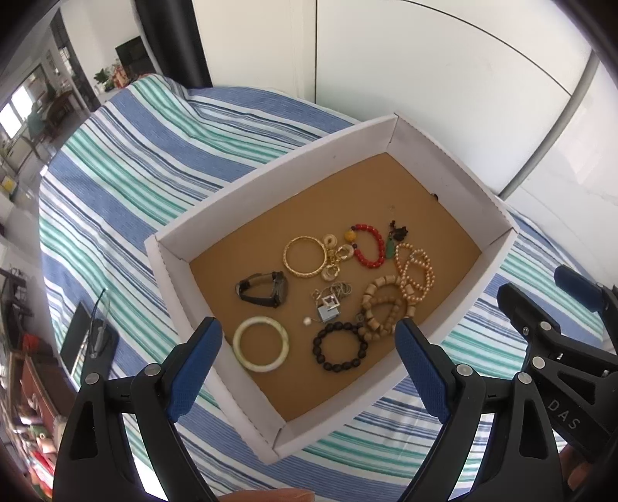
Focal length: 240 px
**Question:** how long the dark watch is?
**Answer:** approx. 0.074 meters

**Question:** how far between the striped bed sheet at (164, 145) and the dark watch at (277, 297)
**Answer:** approx. 0.430 meters

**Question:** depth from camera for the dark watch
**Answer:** approx. 0.306 meters

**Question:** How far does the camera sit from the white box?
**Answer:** approx. 0.198 meters

